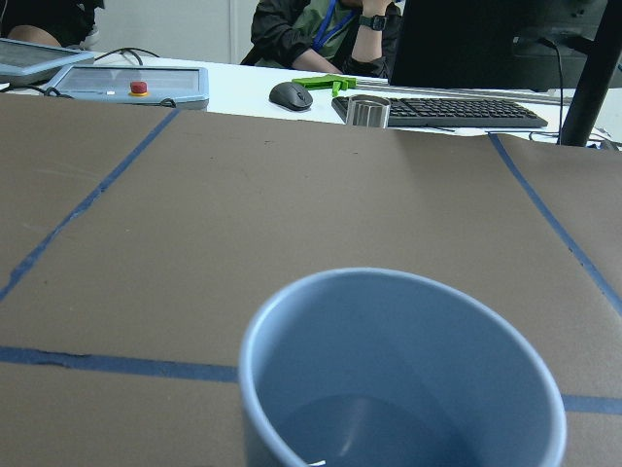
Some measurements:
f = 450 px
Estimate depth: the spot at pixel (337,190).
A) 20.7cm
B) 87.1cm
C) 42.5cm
C
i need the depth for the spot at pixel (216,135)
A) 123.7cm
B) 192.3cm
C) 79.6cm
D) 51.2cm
D
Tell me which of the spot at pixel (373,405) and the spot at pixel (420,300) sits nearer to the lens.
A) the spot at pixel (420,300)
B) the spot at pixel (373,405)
A
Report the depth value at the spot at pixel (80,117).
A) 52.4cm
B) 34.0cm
A
